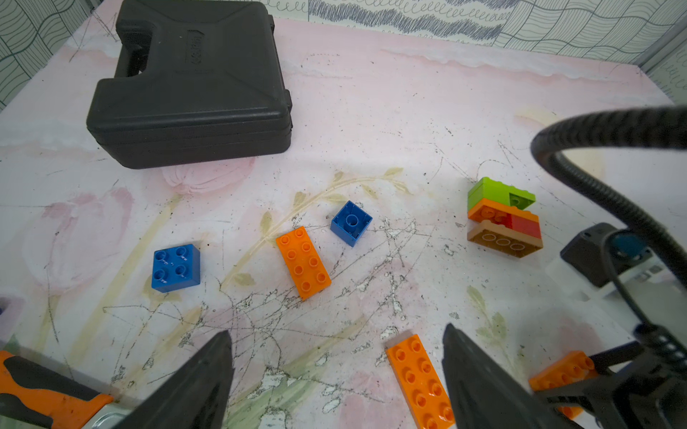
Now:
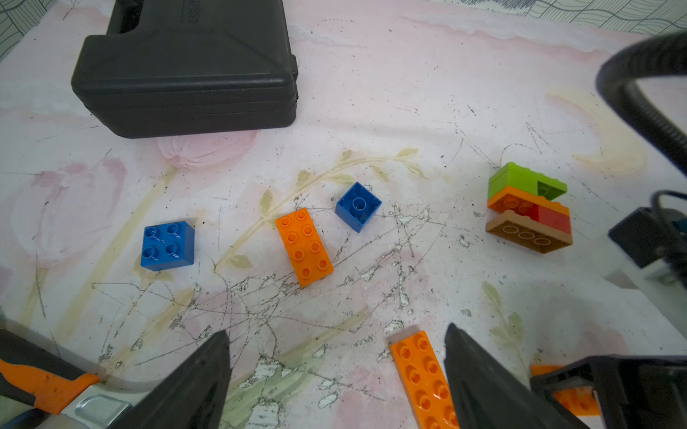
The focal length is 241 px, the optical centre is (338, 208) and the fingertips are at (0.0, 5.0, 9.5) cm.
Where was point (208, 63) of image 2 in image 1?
[211, 100]
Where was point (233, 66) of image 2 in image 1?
[234, 102]
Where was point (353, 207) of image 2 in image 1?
[346, 224]
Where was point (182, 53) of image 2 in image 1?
[187, 92]
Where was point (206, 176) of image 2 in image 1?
[209, 201]
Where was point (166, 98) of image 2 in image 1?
[173, 133]
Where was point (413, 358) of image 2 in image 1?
[408, 360]
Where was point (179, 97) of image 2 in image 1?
[185, 131]
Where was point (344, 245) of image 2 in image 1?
[340, 259]
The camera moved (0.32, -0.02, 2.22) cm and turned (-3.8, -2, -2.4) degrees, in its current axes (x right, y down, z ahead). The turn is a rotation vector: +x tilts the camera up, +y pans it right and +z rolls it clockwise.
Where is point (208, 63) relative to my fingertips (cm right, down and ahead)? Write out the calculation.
In image 1: (211, 100)
Lens distortion: small
Without the rotation = (211, 100) rotated by (3.8, 2, 2.4) degrees = (223, 77)
Parallax in x = 223 - 208 = 15 px
Pixels from centre = 223 - 338 = -115 px
Depth = (focal length * move right - pixels from centre * move ahead) / parallax = (241 * 0.32 - (-115) * 2.22) / 15 = (77.12 - (-255.3)) / 15 = 332.42 / 15 = 22.2 cm
Right of the camera ~ -12.1 cm
Down from the camera ~ -12.6 cm
From the fingertips = (right, down, depth) - fingertips = (-12.1, -12.6, 22.2) - (0.0, 5.0, 9.5) = (-12.1, -17.6, 12.7) cm
Between the fingers? no
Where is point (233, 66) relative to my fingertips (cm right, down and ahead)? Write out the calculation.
In image 1: (234, 102)
Lens distortion: small, but non-square pixels can throw off triangulation
Depth by eye ~ 22.3 cm
Right of the camera ~ -9.7 cm
Down from the camera ~ -12.3 cm
From the fingertips = (right, down, depth) - fingertips = (-9.7, -12.3, 22.3) - (0.0, 5.0, 9.5) = (-9.7, -17.3, 12.8) cm
Between the fingers? no
